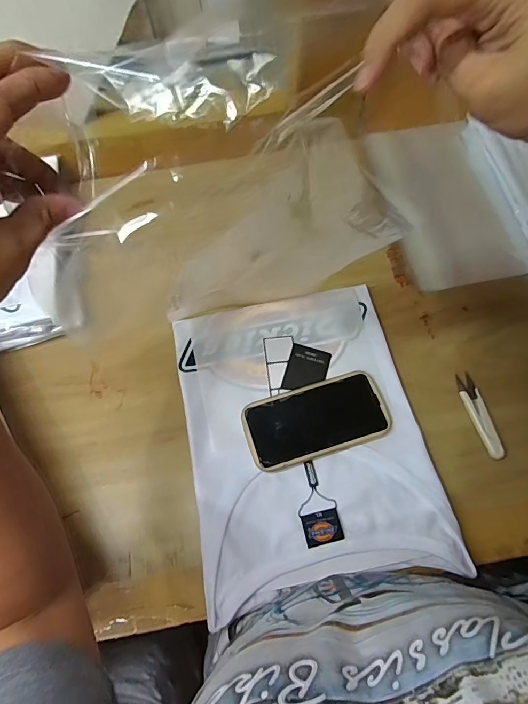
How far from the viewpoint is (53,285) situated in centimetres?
50.3

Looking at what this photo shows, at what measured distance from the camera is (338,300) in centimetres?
53.4

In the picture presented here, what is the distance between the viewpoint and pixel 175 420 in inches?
19.24

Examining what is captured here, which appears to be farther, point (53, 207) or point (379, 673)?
point (379, 673)

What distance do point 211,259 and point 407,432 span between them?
1.006ft

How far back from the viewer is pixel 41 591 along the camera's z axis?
0.771ft

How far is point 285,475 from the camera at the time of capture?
1.474ft

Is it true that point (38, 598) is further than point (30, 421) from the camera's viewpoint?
No

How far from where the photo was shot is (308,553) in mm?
413

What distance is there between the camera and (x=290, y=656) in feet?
0.781

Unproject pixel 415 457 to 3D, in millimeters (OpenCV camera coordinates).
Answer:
(167, 117, 454)

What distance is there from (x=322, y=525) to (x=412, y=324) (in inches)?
11.01

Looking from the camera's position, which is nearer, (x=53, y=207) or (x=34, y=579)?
(x=53, y=207)

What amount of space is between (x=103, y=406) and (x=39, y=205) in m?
0.342

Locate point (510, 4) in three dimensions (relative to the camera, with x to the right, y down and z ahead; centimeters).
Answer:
(9.4, -13.3, 16.9)

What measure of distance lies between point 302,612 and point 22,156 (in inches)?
13.59

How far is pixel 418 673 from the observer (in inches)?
8.74

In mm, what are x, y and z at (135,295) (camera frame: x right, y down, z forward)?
(-165, -71, 524)

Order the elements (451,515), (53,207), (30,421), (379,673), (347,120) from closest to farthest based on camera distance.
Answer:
(53,207) → (379,673) → (451,515) → (30,421) → (347,120)

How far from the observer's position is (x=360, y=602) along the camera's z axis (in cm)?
29.2

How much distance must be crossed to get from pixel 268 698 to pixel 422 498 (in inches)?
11.10

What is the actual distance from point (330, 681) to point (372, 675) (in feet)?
0.088

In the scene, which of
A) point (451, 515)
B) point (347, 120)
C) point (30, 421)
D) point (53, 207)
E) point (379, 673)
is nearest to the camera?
point (53, 207)
